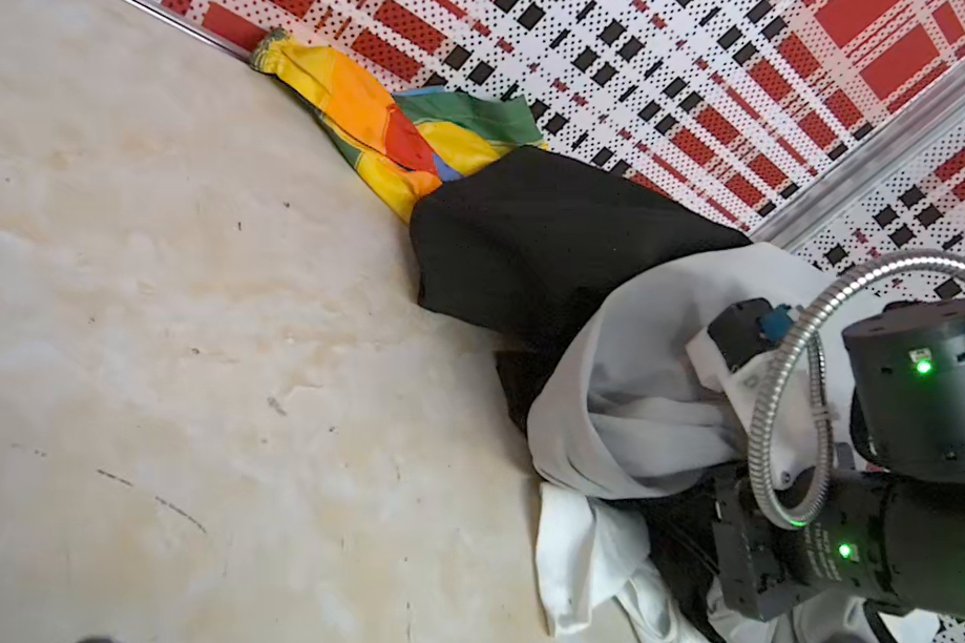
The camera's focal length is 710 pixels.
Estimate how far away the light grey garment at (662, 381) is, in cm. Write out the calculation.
True size ≈ 16.2 cm
Endpoints: (603, 497), (730, 249)
Size in the image = √((730 - 603)² + (497 - 249)²) = 279 px
Depth = focal length · true size / size in the image = 710 · 16.2 / 279 = 41.2 cm
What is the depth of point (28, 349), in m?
0.280
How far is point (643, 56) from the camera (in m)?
0.699
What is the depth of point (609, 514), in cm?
44.8
